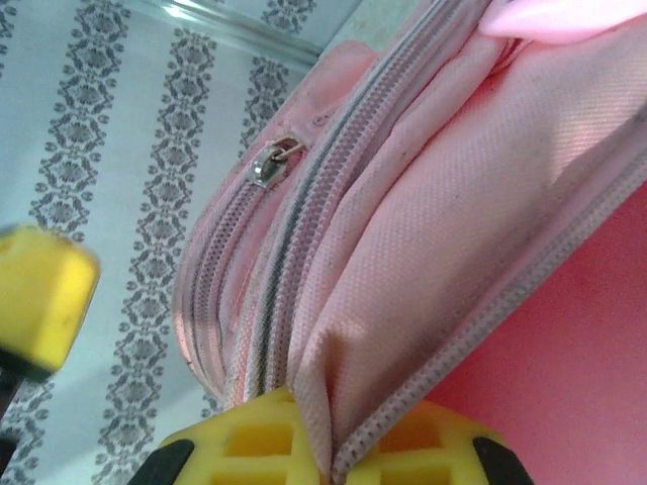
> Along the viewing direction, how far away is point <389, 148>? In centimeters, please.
Roughly 7.3 centimeters from the viewpoint.
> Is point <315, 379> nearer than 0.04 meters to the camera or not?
No.
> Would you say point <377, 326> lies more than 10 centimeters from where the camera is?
No.
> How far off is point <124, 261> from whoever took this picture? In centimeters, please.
Its depth is about 58.1 centimeters.
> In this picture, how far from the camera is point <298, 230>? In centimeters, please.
Around 7.8 centimeters.
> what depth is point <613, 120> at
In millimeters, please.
I'd say 63 millimeters.
